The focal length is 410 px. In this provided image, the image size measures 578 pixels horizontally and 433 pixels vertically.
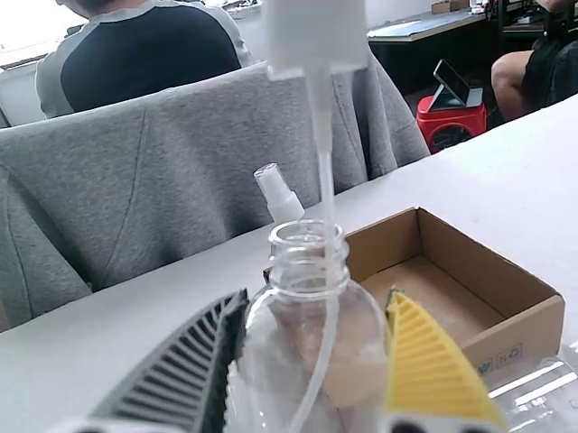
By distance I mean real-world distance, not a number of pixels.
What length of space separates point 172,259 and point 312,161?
0.211m

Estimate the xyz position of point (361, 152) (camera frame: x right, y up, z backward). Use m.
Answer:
(0.096, 0.087, -0.546)

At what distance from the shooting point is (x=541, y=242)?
36.8cm

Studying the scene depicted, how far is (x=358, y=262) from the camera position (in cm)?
36.2

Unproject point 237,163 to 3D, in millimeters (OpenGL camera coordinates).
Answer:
(-61, 62, -477)

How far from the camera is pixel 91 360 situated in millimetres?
372

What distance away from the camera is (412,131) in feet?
1.879

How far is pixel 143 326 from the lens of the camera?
39.7 centimetres

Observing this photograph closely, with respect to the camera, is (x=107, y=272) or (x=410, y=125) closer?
(x=107, y=272)

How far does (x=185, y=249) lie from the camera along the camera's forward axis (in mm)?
487

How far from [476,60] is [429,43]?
0.272 meters

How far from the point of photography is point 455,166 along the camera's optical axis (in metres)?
0.528

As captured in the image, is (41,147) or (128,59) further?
(128,59)

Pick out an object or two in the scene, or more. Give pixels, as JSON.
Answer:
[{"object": "thin clear dip tube", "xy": [322, 162]}, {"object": "small clear plastic bottle", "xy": [307, 362]}]

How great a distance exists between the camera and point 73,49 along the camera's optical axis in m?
0.717

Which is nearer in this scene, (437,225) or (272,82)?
(437,225)

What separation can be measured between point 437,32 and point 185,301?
5.652ft

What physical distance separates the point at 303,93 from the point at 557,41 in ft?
4.809
